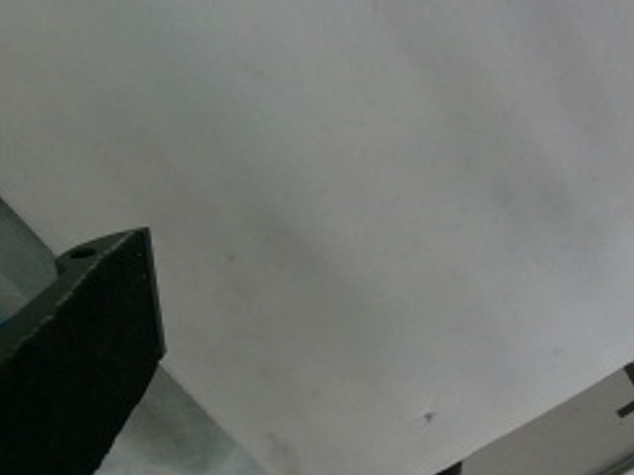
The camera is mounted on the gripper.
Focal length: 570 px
[request] Depth to the spot at [314, 374], please. Report lengths in cm.
[reply] 13.3 cm
[request] Depth to the spot at [483, 144], please. Report lengths in cm.
[reply] 11.7 cm
[request] Depth to the spot at [79, 220], please. Report lengths in cm.
[reply] 12.3 cm
